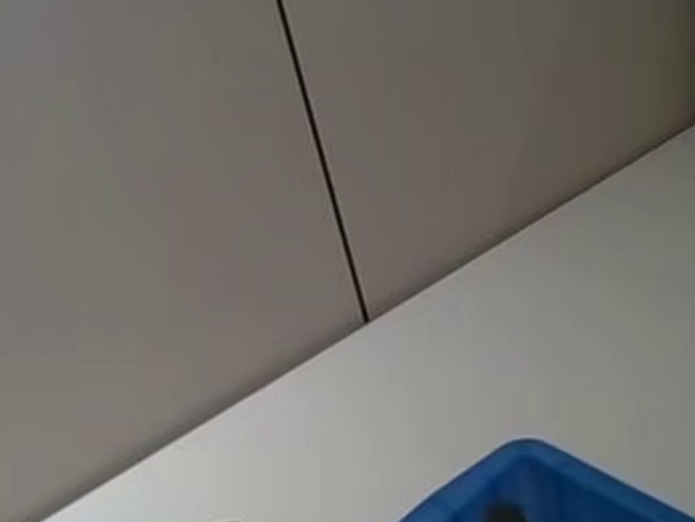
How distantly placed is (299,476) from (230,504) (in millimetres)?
41

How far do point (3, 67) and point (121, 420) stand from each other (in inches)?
8.60

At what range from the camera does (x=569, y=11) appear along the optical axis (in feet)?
2.090

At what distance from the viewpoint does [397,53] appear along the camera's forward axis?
55.0 centimetres

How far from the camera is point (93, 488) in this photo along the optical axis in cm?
48.7

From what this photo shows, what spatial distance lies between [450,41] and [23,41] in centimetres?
29.7

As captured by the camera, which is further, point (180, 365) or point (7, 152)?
point (180, 365)

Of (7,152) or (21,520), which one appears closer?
(7,152)

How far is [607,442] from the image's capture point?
16.43 inches

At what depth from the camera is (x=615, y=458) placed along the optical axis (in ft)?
1.330

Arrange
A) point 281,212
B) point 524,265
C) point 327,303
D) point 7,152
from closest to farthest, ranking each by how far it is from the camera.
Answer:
point 7,152, point 281,212, point 327,303, point 524,265

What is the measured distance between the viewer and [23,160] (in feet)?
1.383

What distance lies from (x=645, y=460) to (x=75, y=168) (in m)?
0.340

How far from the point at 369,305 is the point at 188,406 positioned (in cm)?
15.4

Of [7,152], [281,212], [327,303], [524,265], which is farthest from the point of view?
[524,265]

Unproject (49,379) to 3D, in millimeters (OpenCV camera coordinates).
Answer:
(-173, 69, 457)

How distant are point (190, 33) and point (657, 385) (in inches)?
13.17

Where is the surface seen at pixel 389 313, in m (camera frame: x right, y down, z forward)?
(0.031, 0.038, 0.580)

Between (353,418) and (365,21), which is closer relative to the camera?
(353,418)

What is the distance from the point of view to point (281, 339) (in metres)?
0.548

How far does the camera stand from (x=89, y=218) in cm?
45.0

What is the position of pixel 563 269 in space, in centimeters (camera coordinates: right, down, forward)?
(15.8, 0.6, 58.4)

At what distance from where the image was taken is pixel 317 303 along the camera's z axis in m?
0.560
